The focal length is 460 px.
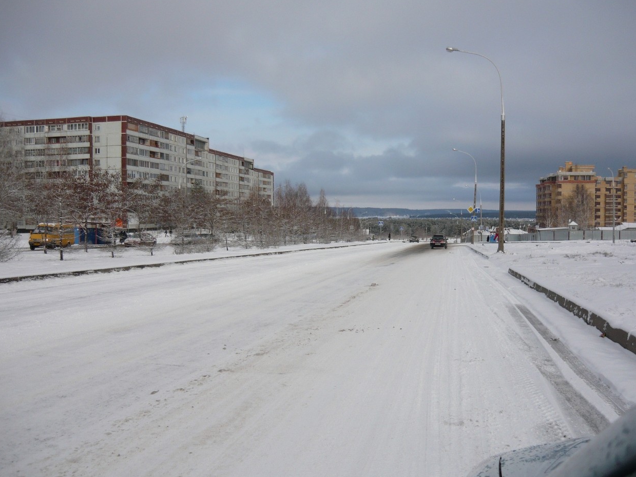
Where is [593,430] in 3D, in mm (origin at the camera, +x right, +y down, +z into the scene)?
(2268, 1576, 3808)

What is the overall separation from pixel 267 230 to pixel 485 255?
21.2 m

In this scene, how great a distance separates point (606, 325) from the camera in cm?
756

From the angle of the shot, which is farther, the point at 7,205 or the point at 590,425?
the point at 7,205

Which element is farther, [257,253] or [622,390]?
[257,253]

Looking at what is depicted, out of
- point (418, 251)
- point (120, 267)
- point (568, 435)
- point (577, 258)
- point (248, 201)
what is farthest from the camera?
point (248, 201)

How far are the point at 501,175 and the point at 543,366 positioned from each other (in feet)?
85.2

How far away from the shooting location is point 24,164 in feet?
240

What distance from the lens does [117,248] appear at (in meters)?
33.1

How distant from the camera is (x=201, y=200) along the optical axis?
4343cm

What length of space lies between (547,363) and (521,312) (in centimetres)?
410

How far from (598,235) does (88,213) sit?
240ft

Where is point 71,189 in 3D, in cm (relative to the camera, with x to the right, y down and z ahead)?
(-1545, -305, 2906)

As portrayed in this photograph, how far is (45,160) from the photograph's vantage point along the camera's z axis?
7466 cm

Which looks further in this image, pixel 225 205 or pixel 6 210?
pixel 225 205

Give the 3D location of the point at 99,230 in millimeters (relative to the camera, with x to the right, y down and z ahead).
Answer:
(-19283, -720, 40920)

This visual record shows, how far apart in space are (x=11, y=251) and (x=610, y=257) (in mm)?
29060

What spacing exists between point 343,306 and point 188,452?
711 centimetres

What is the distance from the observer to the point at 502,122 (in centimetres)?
2856

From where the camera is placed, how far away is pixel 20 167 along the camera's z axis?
2538 inches

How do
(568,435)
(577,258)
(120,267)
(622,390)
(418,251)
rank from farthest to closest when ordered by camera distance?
(418,251)
(577,258)
(120,267)
(622,390)
(568,435)

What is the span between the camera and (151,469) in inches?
128

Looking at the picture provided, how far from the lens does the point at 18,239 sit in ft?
74.9
